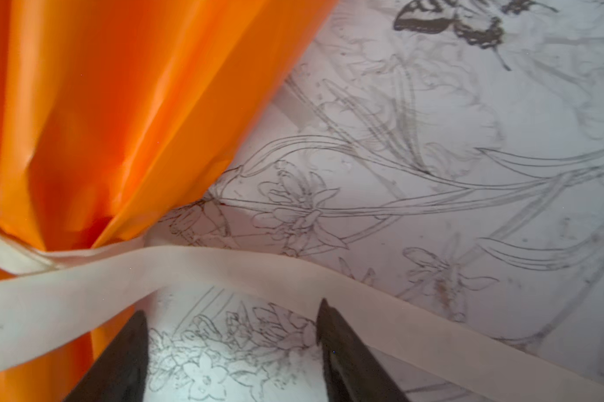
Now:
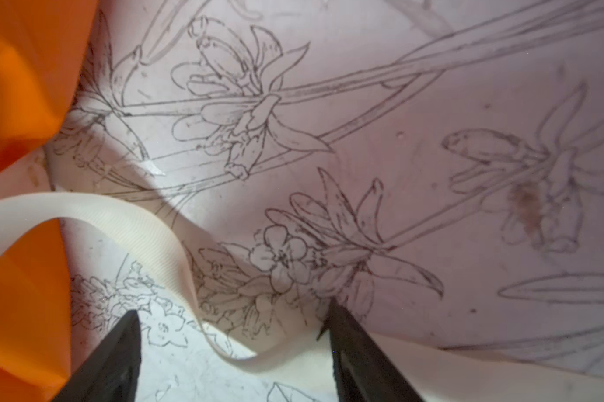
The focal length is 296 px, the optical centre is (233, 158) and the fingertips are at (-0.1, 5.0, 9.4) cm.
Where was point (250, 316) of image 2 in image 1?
[282, 367]
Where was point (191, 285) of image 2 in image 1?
[241, 338]
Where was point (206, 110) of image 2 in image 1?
[276, 211]
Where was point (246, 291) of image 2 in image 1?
[283, 345]
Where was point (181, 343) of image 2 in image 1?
[219, 396]
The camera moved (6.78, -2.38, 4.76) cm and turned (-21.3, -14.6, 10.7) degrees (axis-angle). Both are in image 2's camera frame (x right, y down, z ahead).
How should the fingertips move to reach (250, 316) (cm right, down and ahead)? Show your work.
In image 1: (282, 367)
Lens distortion: small
Corrected for the turn = (282, 367) rotated by (21.3, 14.6, -10.7) degrees = (376, 224)
Disparity in x = 376 - 250 = 126 px
Pixels from centre = 376 - 233 = 143 px
Depth = (focal length · move right - pixels from centre · move ahead) / disparity = (296 · 6.78 - 143 · 4.76) / 126 = (2006.88 - 680.68) / 126 = 1326.2 / 126 = 10.5 cm
Right of the camera ≈ 0.6 cm
Down from the camera ≈ 5.2 cm
Offset = (right, down, depth) - fingertips = (0.6, 5.2, 10.5) - (-0.1, 5.0, 9.4) = (0.7, 0.2, 1.1) cm
Is that point where the fingertips would close? maybe
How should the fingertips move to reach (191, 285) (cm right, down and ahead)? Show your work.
In image 1: (241, 338)
Lens distortion: small
Corrected for the turn = (241, 338) rotated by (21.3, 14.6, -10.7) degrees = (334, 205)
Disparity in x = 334 - 191 = 143 px
Pixels from centre = 334 - 233 = 101 px
Depth = (focal length · move right - pixels from centre · move ahead) / disparity = (296 · 6.78 - 101 · 4.76) / 143 = (2006.88 - 480.76) / 143 = 1526.12 / 143 = 10.7 cm
Right of the camera ≈ -1.5 cm
Down from the camera ≈ 4.3 cm
Offset = (right, down, depth) - fingertips = (-1.5, 4.3, 10.7) - (-0.1, 5.0, 9.4) = (-1.4, -0.7, 1.3) cm
Is that point where the fingertips would close? maybe
